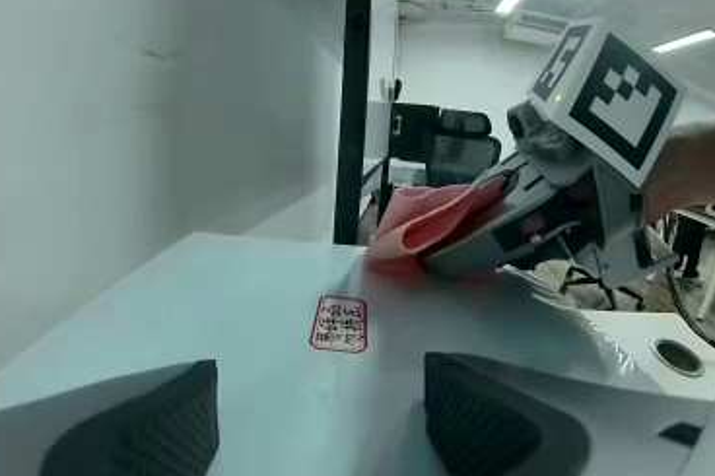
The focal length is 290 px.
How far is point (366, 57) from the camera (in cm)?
39.2
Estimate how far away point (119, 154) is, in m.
0.357
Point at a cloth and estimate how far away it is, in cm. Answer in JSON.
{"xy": [418, 220], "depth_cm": 18.0}
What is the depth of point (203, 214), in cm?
57.2
